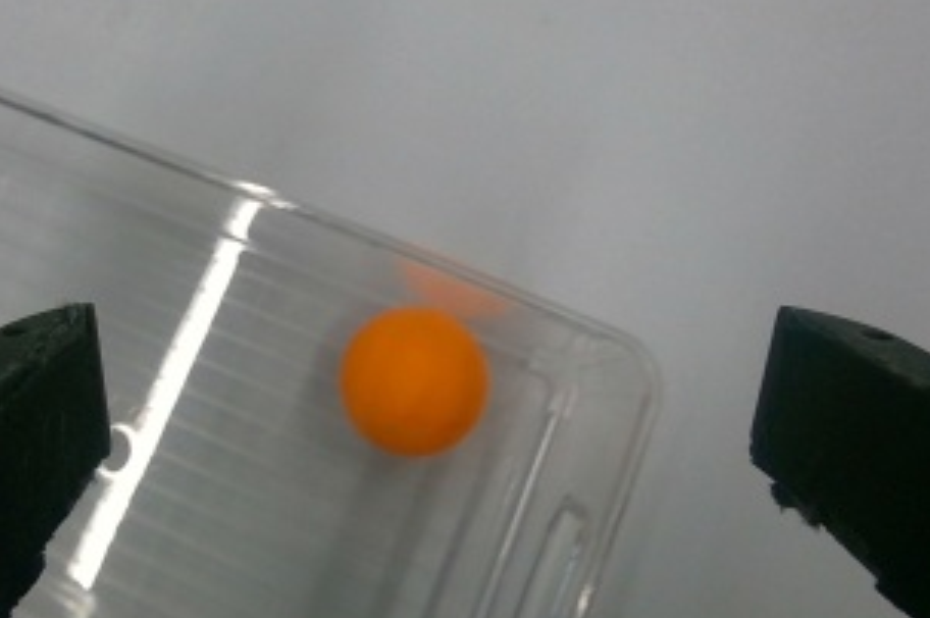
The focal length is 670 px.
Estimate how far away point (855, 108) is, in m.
0.21
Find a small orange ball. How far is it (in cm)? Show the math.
Location: (411, 383)
Edge pixels: (341, 382), (487, 382)
Size in the image = 487 - 341 = 146 px
Real size ≈ 3.9 cm
Distance from the camera = focal length × real size / size in the image = 670 × 3.9 / 146 = 17.9 cm
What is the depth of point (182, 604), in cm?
20.6
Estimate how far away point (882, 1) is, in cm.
21.4
